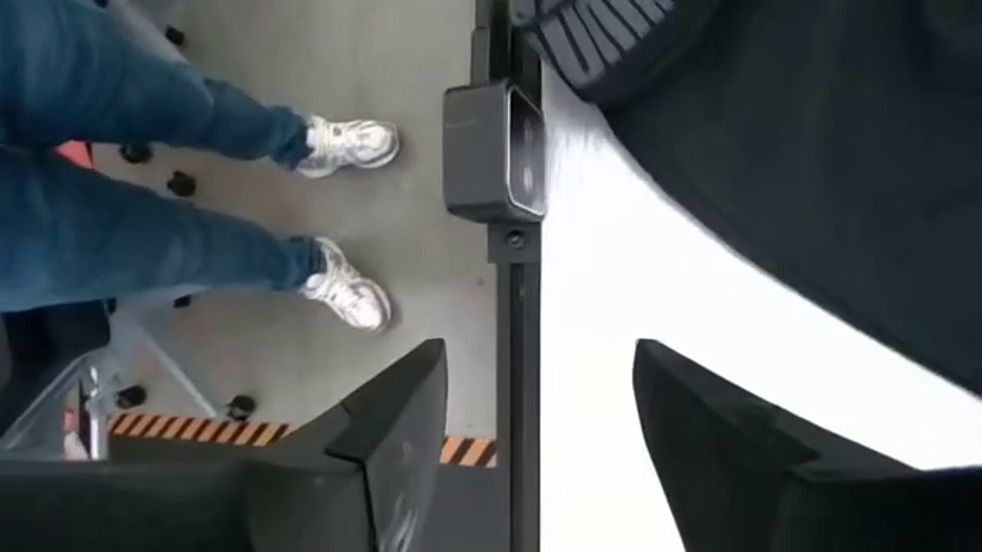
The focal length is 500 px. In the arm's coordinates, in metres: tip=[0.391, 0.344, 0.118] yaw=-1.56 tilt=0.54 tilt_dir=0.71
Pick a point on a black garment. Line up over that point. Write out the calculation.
Black garment: at (803, 128)
Going straight down, the gripper lands at: (611, 335)
Offset right in the picture ~ 0.071 m
Offset up in the picture ~ 0.079 m
Picture right, in the arm's axes = (cos(yaw), sin(yaw)) = (cos(-1.56), sin(-1.56)) = (0.011, -1.000)
Picture up, in the arm's axes = (-sin(yaw), cos(yaw)) = (1.000, 0.011)
Move = offset right * picture right + offset up * picture up = 0.071 * (0.011, -1.000) + 0.079 * (1.000, 0.011) = (0.080, -0.070) m
Goal = tip + move = (0.391, 0.344) + (0.080, -0.070) = (0.471, 0.274) m
Length of the move = sqrt(0.080**2 + (-0.070)**2) = 0.106 m
Lined up before moving (within 0.02 m)? 0.106 >= 0.02, so no
